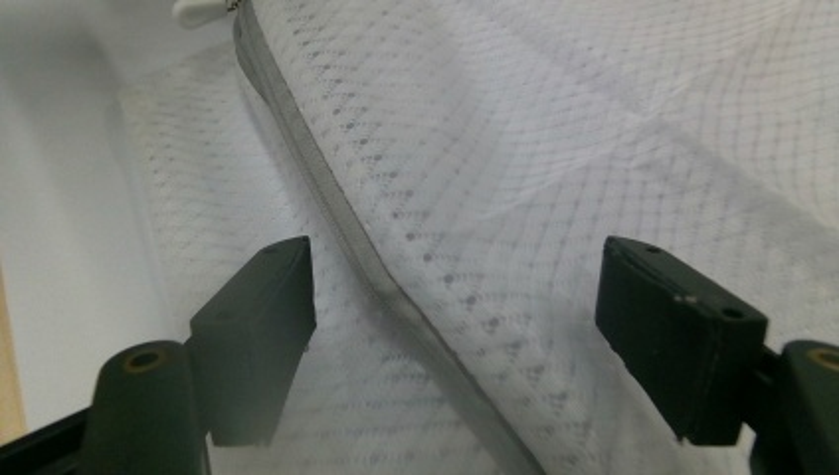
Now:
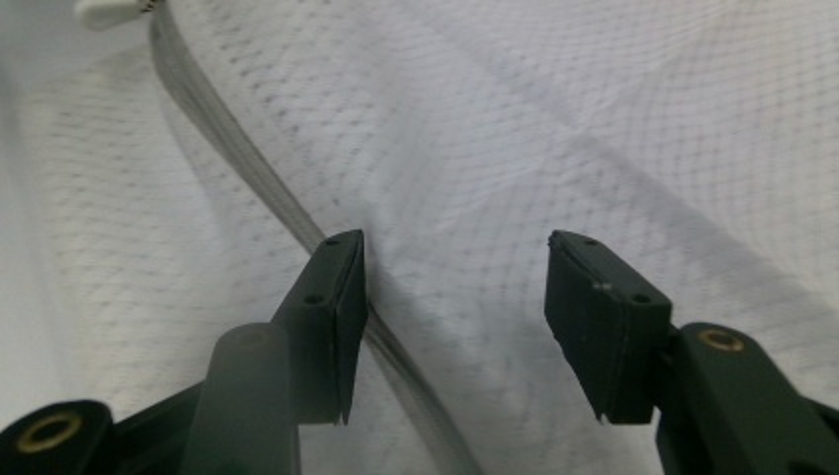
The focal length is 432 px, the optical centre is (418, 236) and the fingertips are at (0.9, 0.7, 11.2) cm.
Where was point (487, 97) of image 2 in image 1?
[554, 87]
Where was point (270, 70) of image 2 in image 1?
[341, 67]
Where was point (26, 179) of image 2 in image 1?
[131, 163]
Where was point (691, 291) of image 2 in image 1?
[771, 277]
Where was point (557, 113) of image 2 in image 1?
[625, 101]
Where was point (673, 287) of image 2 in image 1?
[751, 272]
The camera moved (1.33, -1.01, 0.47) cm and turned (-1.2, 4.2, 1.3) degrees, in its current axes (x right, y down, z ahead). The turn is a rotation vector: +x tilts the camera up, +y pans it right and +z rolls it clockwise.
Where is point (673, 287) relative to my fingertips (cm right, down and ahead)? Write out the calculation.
Match in image 1: (751, 272)
Lens distortion: small
Corrected for the turn = (751, 272) rotated by (1.2, -4.2, -1.3) degrees = (703, 254)
Shift in y = 254 - 287 = -33 px
Pixels from centre = 254 - 236 = 18 px
Depth = (focal length × move down - pixels from centre × move ahead) / shift = (432 × (-1.01) - 18 × 0.47) / (-33) = (-436.32 - 8.46) / (-33) = -444.78 / (-33) = 13.5 cm
Right of the camera = (x - centre x) × depth / focal length = (673 - 418) × 13.5 / 432 = 8.0 cm
Down from the camera = (y - centre y) × depth / focal length = (287 - 236) × 13.5 / 432 = 1.6 cm
From the fingertips = (right, down, depth) - fingertips = (8.0, 1.6, 13.5) - (0.9, 0.7, 11.2) = (7.1, 0.9, 2.3) cm
Is that point where the fingertips would close? no
